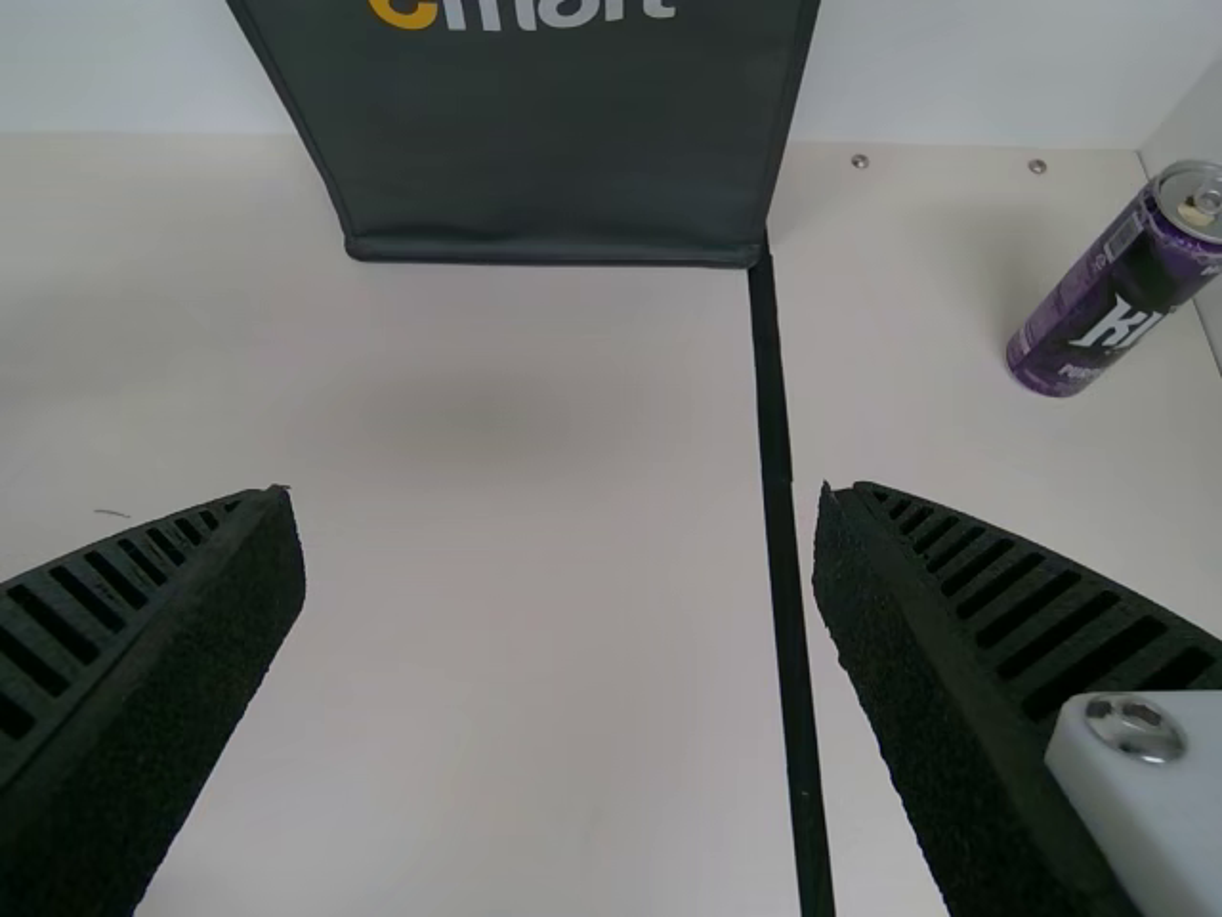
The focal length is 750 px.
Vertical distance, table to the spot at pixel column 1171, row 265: 13.5 cm
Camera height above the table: 43.2 cm
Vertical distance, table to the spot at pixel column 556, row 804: 0.0 cm
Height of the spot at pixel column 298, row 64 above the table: 15.2 cm
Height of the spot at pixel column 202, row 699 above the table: 34.2 cm
